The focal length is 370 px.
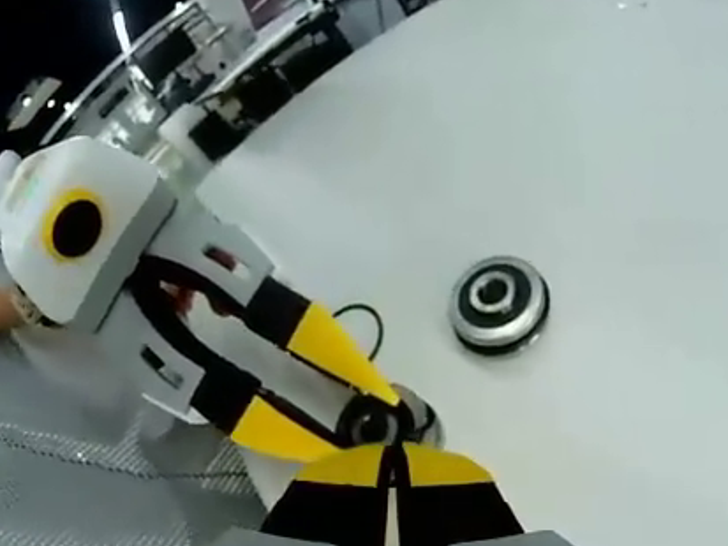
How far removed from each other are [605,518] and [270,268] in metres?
0.156

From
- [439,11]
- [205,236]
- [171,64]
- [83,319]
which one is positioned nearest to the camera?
[83,319]

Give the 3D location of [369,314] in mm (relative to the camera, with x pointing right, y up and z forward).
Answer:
(3, -22, 201)

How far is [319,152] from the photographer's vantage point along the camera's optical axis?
36.9 cm

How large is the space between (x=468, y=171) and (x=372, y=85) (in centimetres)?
26.8

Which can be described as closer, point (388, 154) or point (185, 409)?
point (185, 409)

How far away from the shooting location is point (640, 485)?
0.086 metres

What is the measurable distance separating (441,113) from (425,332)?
210 millimetres

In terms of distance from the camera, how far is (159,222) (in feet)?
0.451

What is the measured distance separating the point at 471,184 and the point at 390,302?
0.092m

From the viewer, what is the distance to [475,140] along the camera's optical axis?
0.814 feet

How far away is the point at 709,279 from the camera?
10.8cm

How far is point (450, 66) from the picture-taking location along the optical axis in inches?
14.02

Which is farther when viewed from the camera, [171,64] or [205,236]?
[171,64]

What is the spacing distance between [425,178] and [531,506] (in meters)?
0.209

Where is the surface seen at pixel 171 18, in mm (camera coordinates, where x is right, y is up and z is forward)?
(-2590, 3261, 3542)

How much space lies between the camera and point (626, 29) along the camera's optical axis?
24.7cm

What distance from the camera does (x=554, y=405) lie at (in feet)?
0.401

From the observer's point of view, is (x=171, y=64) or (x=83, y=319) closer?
(x=83, y=319)

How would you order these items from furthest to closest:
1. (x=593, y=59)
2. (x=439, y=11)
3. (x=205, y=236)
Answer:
(x=439, y=11) → (x=593, y=59) → (x=205, y=236)

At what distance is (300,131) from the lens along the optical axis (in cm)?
44.6

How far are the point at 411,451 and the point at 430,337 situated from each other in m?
0.082

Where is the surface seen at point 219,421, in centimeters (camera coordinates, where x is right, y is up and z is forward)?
(-5.4, -5.5, 12.3)
